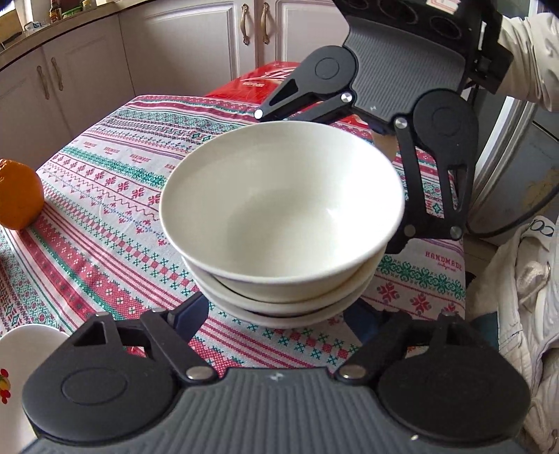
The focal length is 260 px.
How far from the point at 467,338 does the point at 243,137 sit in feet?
0.50

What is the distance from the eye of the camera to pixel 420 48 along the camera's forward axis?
0.350ft

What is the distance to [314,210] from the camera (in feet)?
0.52

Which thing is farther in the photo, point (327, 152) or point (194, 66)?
point (194, 66)

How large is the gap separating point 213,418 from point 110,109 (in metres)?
1.22

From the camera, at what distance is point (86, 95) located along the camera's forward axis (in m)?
0.70

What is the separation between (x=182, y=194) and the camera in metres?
0.13

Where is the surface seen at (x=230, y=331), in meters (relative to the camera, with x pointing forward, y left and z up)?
(0.162, 0.030, -0.064)

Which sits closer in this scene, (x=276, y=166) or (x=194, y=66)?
(x=276, y=166)

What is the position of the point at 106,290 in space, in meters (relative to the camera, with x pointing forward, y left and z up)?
(0.176, 0.139, -0.045)

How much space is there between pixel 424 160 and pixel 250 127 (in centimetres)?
25.1

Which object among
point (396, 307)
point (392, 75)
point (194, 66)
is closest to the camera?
point (392, 75)

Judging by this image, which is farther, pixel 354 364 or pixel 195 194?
pixel 195 194

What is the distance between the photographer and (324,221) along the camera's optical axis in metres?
0.15

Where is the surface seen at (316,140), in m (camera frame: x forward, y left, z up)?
(0.146, -0.023, 0.055)

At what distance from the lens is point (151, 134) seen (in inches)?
12.71

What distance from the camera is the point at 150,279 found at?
184mm

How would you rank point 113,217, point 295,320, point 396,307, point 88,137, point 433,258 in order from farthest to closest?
point 88,137
point 113,217
point 433,258
point 396,307
point 295,320

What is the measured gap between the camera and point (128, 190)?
25.0 cm

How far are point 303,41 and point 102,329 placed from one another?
2.671 ft

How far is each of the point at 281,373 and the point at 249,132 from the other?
0.433 feet

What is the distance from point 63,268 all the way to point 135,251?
3.36 inches

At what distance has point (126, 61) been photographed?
2.641 feet
